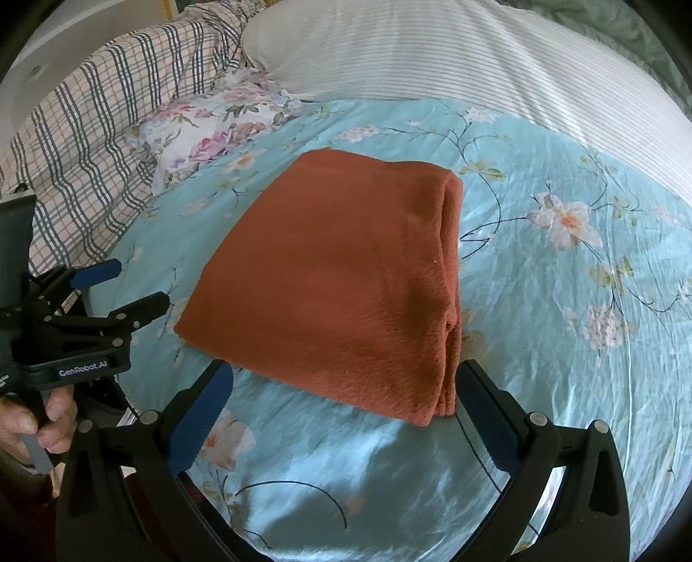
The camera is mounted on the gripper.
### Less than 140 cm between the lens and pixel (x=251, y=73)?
yes

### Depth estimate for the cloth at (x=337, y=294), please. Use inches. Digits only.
7.7

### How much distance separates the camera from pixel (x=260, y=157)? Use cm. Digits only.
47.2

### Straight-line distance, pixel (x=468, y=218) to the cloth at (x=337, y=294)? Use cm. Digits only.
19.0

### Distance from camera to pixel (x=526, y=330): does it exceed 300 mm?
no

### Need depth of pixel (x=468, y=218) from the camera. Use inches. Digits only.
11.0

